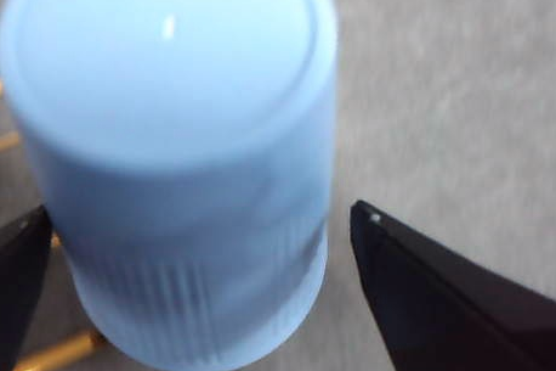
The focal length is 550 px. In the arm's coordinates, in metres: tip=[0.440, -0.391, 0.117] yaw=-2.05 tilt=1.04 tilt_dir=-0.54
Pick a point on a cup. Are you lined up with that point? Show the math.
Cup: at (169, 123)
Where the gripper would land if it went straight down: (201, 222)
Offset right in the image ≈ -0.010 m
Offset up in the image ≈ -0.011 m (measured parallel to the ground, though from here the point appears above the landing spot)
Image right, in the arm's axes = (cos(yaw), sin(yaw)) = (cos(-2.05), sin(-2.05)) = (-0.461, -0.887)
Image up, in the arm's axes = (-sin(yaw), cos(yaw)) = (0.887, -0.461)
Move = offset right * image right + offset up * image up = -0.010 * (-0.461, -0.887) + (-0.011) * (0.887, -0.461) = (-0.005, 0.014) m
Goal = tip + move = (0.440, -0.391) + (-0.005, 0.014) = (0.435, -0.377) m
Length of the move = sqrt((-0.005)^2 + 0.014^2) = 0.015 m
Lined up (within 0.02 m)? 0.015 < 0.02, so yes
